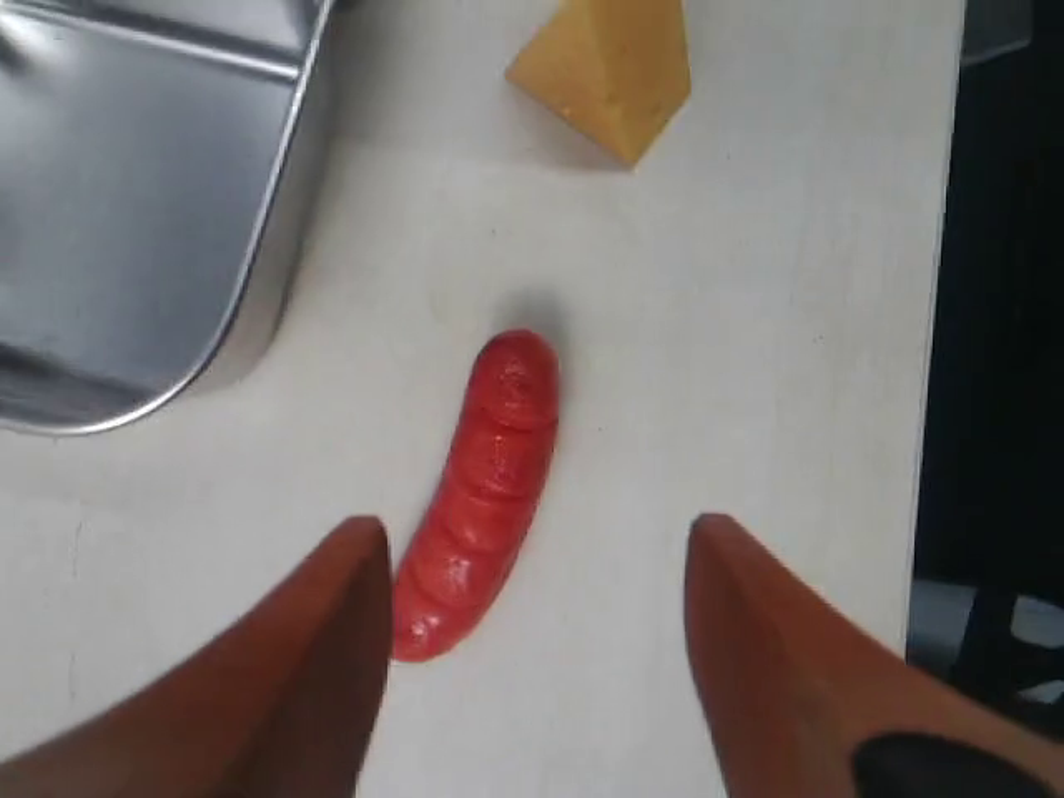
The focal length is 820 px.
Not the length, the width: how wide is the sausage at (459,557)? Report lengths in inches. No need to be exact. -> 1 inch
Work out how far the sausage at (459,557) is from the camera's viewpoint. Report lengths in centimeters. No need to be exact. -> 22 centimeters
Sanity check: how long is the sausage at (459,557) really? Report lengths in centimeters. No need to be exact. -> 9 centimeters
